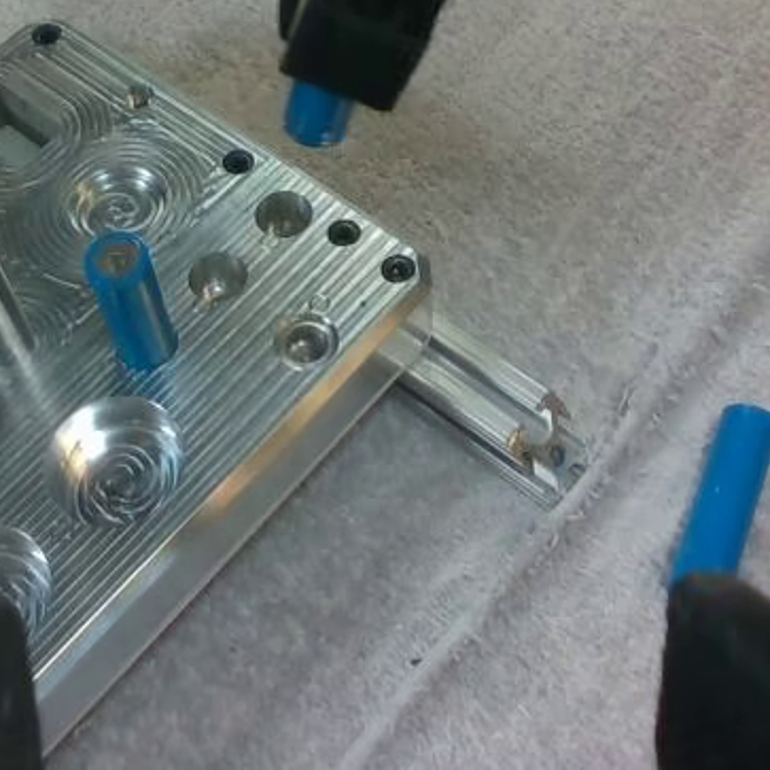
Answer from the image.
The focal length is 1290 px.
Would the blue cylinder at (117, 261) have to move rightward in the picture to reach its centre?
yes
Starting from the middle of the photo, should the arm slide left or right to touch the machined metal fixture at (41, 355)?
left
